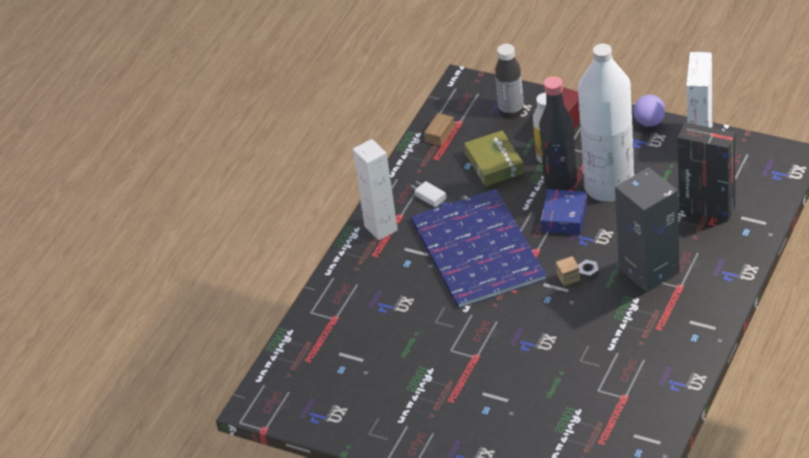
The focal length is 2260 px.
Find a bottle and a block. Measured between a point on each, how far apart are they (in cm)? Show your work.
Bottle: at (605, 125), depth ≈ 385.7 cm
Block: at (439, 129), depth ≈ 412.7 cm
Difference in the image plane ≈ 27.9 cm
Depth difference = 412.7 - 385.7 = 27.0 cm
Total distance = √(difference in the image plane² + depth difference²) = √(27.9² + 27.0²) = 38.8 cm
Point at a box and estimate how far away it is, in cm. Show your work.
Pixel: (706, 171)
Opposite edges: (678, 171), (735, 171)
Size in pixels = 735 - 678 = 57 px
True size ≈ 9.7 cm
Distance = focal length × true size / size in pixels = 2260 × 9.7 / 57 = 384.6 cm
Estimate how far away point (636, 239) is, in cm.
375.2
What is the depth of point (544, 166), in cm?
398.9
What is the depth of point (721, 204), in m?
3.895
